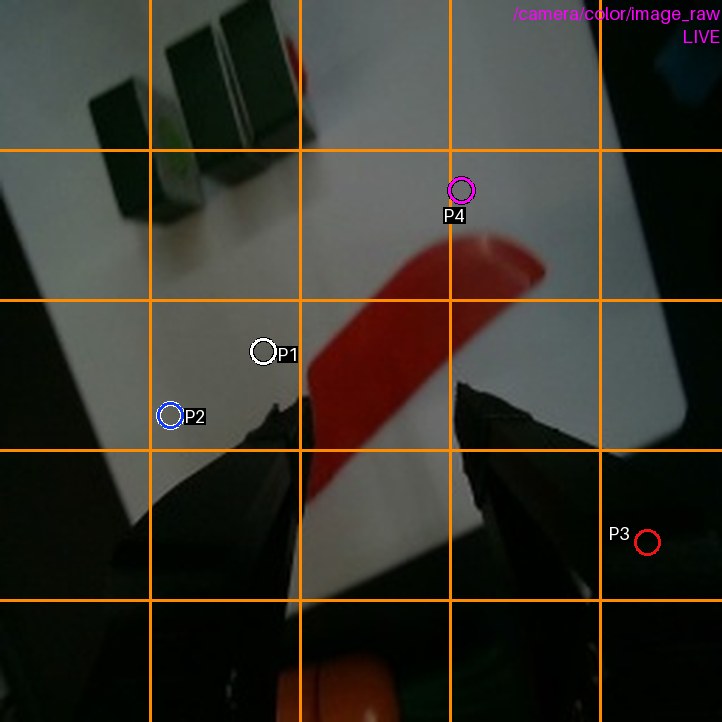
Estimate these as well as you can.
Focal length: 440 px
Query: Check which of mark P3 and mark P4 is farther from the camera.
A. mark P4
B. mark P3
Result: A
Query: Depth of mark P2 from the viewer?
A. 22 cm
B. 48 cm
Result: A
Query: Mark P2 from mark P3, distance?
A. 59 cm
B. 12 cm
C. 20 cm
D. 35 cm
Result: C
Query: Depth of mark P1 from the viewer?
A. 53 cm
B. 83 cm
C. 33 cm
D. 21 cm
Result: D
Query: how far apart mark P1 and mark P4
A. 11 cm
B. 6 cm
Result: A
